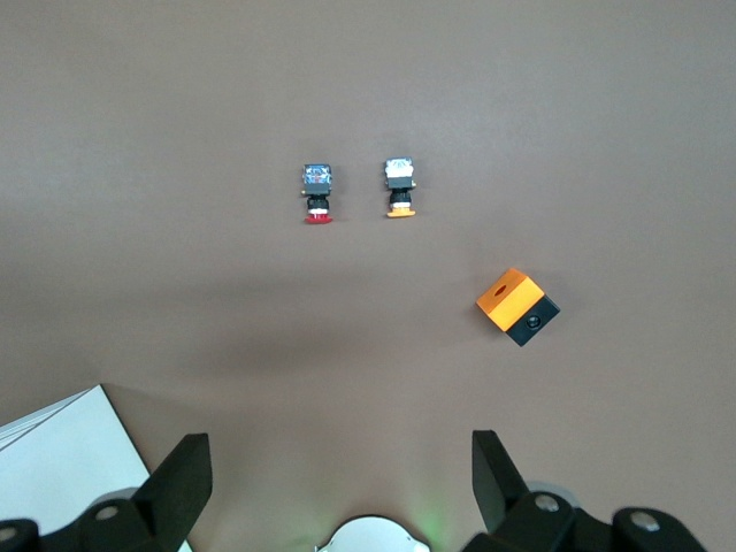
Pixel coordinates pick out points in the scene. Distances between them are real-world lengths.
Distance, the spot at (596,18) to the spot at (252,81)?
about 0.457 meters
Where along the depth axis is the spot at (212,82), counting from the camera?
about 0.596 meters
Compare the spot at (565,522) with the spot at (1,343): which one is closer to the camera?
the spot at (565,522)
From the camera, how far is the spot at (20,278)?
about 0.654 meters
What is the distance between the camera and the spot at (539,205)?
about 0.617 meters
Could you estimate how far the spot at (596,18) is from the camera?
about 0.569 meters
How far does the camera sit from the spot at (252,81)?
about 0.595 meters
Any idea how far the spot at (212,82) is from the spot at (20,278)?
about 0.410 meters
